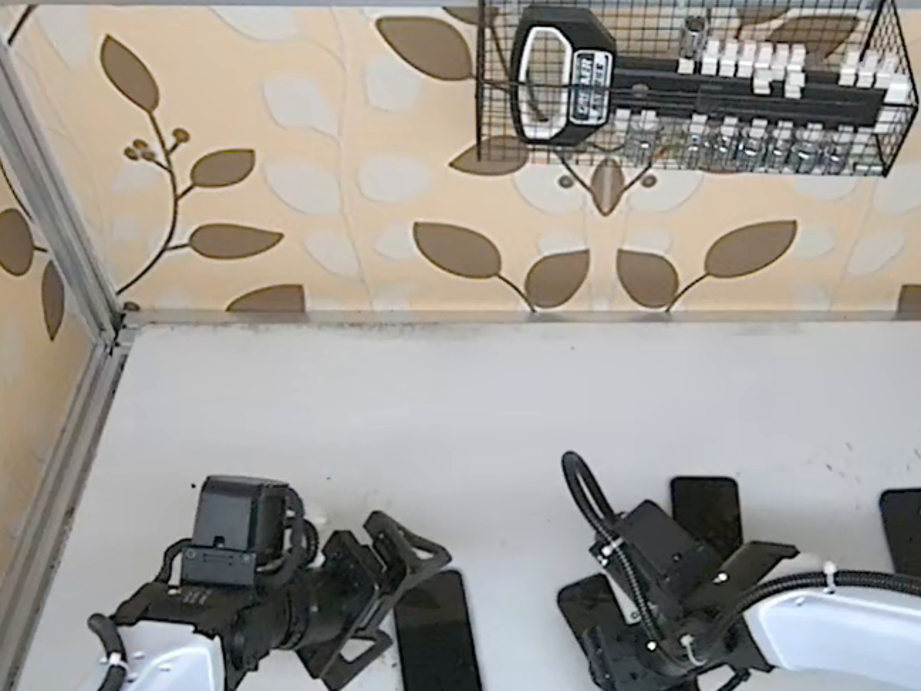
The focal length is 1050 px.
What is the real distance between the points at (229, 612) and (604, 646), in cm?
32.9
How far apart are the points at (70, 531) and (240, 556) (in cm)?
46.7
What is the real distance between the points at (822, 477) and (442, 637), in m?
0.426
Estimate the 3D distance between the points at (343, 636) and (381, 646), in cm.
8.8
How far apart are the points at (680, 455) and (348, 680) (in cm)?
43.8
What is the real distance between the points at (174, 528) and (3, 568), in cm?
50.1
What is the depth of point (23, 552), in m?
1.090
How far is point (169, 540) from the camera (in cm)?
69.0
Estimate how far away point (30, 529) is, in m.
1.109
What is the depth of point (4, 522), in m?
1.062
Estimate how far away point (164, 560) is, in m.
0.689
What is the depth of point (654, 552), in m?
0.751
